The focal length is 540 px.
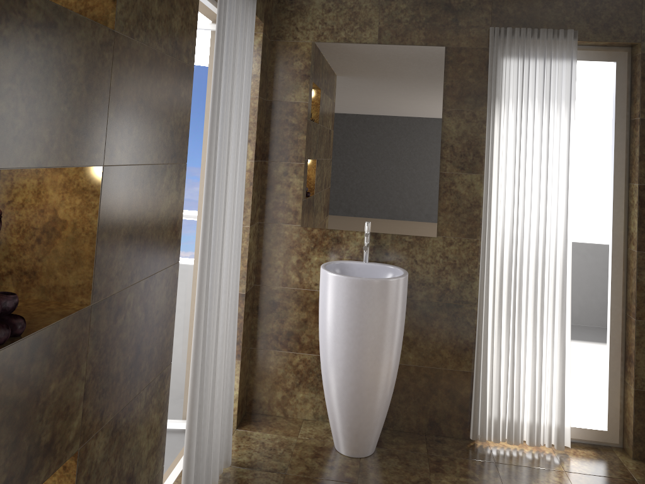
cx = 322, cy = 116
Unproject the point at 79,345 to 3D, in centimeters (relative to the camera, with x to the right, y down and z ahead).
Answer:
(-60, 57, 135)

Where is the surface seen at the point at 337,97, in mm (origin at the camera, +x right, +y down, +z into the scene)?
(89, -109, 3157)

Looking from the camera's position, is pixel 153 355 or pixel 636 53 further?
pixel 636 53

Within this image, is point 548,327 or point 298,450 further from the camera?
point 548,327

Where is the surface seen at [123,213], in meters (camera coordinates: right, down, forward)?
(-0.56, 0.27, 1.54)

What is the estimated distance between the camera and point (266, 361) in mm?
3104

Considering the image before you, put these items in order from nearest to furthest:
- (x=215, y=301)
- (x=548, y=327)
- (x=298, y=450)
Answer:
(x=215, y=301), (x=298, y=450), (x=548, y=327)

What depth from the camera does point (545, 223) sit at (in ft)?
9.64

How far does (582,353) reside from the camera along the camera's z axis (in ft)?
14.7

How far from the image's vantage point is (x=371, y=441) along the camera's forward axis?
2701 millimetres

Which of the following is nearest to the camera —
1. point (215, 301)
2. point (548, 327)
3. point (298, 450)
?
point (215, 301)

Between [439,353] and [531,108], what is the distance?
144 cm

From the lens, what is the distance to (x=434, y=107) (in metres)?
3.08

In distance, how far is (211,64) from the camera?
3.02 m

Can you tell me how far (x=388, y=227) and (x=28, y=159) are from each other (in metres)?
2.24

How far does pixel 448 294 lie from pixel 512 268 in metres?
0.37

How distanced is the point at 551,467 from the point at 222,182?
2.19m

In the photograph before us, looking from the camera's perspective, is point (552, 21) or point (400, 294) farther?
point (552, 21)

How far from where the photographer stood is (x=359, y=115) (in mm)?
3134

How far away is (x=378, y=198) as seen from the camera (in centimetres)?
308

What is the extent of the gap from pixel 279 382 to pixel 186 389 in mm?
519

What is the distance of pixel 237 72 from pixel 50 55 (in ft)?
4.32

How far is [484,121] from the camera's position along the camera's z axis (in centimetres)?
305
